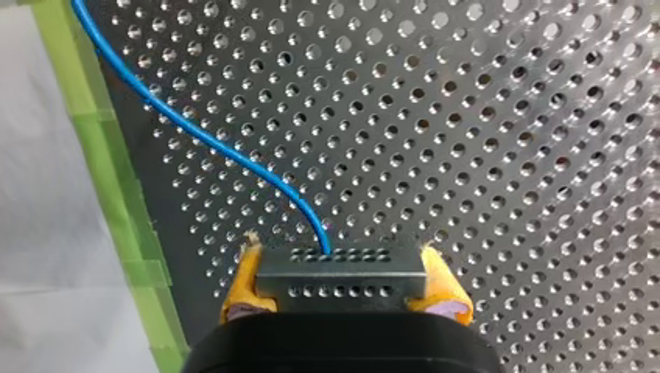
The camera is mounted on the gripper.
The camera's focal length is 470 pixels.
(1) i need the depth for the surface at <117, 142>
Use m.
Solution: about 0.36 m
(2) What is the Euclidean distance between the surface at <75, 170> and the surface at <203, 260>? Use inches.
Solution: about 5 in
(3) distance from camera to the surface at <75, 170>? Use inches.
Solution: about 15 in
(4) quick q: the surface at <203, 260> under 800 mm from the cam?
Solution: yes
